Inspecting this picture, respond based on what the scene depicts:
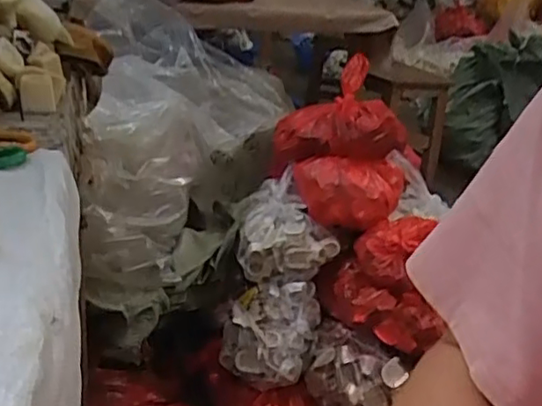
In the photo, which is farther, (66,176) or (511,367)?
(66,176)

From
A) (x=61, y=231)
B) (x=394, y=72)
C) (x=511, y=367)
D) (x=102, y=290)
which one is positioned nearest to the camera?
(x=511, y=367)

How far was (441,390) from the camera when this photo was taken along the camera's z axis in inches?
11.94

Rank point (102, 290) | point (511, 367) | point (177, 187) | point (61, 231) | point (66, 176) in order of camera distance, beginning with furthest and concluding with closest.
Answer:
point (177, 187) → point (102, 290) → point (66, 176) → point (61, 231) → point (511, 367)

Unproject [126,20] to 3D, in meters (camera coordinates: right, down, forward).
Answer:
(-0.350, -0.442, 1.532)

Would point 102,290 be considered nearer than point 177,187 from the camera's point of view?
Yes

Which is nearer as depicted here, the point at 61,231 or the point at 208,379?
the point at 61,231

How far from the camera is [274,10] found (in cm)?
229.8

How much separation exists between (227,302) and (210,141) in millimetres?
353

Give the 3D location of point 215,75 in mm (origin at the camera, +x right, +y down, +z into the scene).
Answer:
(-142, -326, 1622)

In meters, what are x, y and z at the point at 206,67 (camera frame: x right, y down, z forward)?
(-0.165, -0.346, 1.620)

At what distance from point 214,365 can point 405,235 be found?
484mm

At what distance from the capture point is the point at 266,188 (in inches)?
56.62

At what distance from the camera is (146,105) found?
4.038 feet

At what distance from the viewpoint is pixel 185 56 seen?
156.1 cm

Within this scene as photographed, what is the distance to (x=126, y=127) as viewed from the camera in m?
1.203

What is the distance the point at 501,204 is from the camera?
1.001ft

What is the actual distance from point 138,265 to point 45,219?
65.8cm

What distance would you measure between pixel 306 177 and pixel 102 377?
56.7cm

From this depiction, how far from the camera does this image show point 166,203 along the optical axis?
49.12 inches

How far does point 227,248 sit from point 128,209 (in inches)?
10.01

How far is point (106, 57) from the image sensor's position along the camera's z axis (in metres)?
1.005

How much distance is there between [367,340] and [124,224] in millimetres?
514
